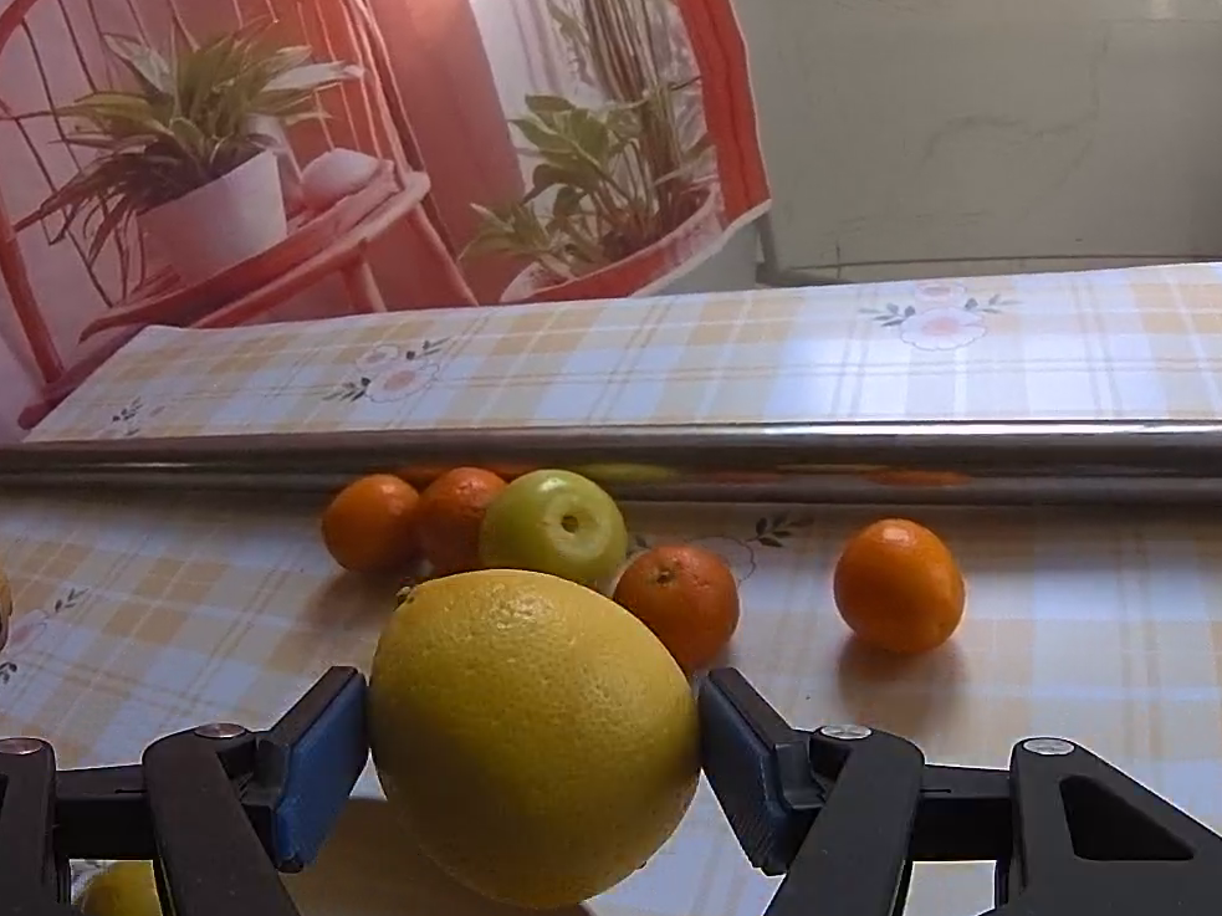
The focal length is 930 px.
Suppose a person claims the orange at (898, 581) is farther from the lens than the lemon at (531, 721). Is that person right or wrong?
A: wrong B: right

B: right

After a quarter turn clockwise, is the orange at (898, 581) above or below the green apple?
A: above B: below

B: below

With only the camera's flash as light, would the lemon receive less flash light than the orange at (898, 581)?
A: yes B: no

B: no

So that the arms' paths don't cross, which object should the left-hand arm in the image handle, the lemon or the orange at (898, 581)?
A: the lemon B: the orange

A: the lemon

In a Cartesian frame with y pointing up over the image, would subtracting the y of the green apple from the y of the lemon give a negative or positive number?
A: negative B: positive

A: negative

